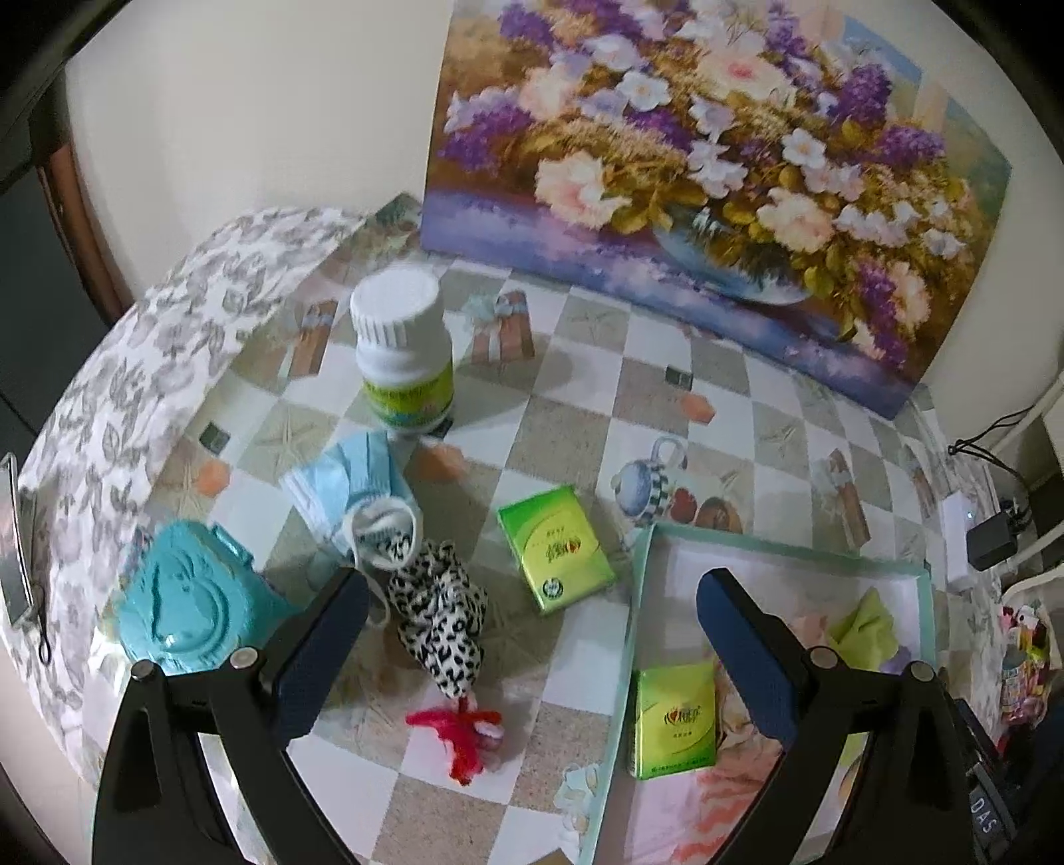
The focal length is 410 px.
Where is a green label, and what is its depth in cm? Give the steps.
Position in the image: (415, 406)
Opposite edges: (372, 409), (453, 389)
Apparent size = √((453 − 372)² + (409 − 389)²) = 83 px
True size ≈ 5.4 cm
Distance = focal length × true size / apparent size = 410 × 5.4 / 83 = 26.7 cm
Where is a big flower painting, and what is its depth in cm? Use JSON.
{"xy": [755, 172], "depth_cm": 25.2}
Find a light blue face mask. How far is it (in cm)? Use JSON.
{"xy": [356, 503], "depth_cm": 19.7}
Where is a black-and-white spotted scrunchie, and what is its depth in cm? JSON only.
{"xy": [441, 608], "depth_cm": 17.4}
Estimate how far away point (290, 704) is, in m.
0.06
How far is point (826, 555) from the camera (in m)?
0.23
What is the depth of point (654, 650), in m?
0.21
